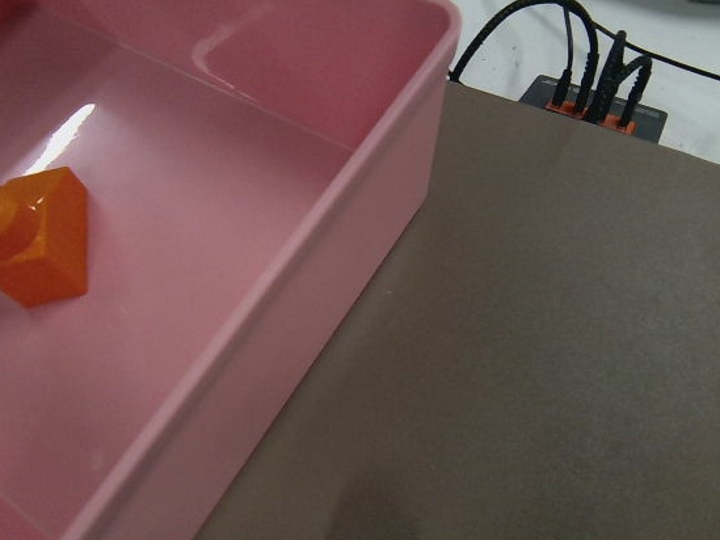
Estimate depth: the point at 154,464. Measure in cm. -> It's 16.1 centimeters away.
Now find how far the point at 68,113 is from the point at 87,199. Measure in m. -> Close to 0.064 meters.
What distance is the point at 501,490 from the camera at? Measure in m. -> It's roughly 0.233 meters from the lens.
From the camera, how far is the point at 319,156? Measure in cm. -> About 31.1 centimeters from the camera.
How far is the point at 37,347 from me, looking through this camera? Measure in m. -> Roughly 0.275 meters from the viewpoint.
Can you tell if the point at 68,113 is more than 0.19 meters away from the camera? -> Yes.
